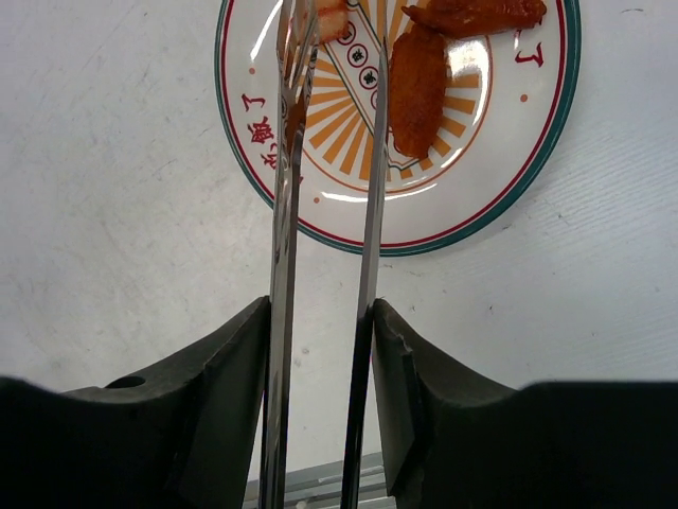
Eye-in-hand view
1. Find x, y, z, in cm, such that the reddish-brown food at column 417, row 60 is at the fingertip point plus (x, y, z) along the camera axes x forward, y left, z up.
(6.5, -4.7, 12.1)
